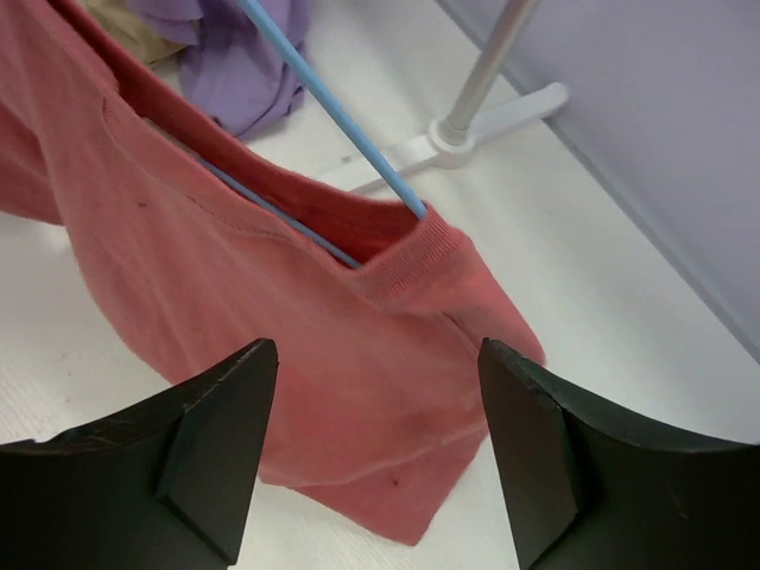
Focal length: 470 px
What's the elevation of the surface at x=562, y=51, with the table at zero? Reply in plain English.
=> It's 5.5 centimetres up.
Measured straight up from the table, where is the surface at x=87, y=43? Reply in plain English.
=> It's 27.6 centimetres up.
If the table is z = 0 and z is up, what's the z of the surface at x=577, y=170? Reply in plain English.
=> Its height is 0.0 centimetres.
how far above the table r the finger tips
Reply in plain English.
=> I'd estimate 28.1 centimetres.
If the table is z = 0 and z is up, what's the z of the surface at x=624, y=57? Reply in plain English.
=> It's 10.3 centimetres up.
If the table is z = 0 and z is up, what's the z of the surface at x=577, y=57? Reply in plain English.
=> Its height is 6.4 centimetres.
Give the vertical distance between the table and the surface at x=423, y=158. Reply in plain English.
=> It's 1.9 centimetres up.
